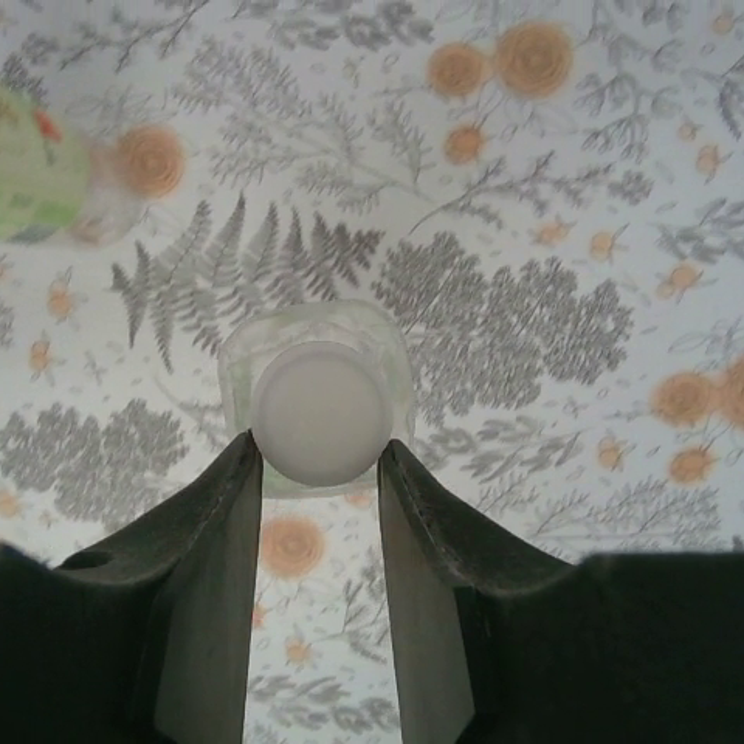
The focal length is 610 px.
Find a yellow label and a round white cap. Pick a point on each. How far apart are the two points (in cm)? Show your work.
Yellow label: at (6, 177), depth ≈ 21.9 cm
Round white cap: at (320, 411), depth ≈ 13.8 cm
Difference across the image ≈ 13.9 cm
Depth difference = 21.9 - 13.8 = 8.1 cm
Total distance = √(difference across the image² + depth difference²) = √(13.9² + 8.1²) = 16.1 cm
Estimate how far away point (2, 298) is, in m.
0.360
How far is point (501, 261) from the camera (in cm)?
33.6
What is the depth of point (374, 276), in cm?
34.3
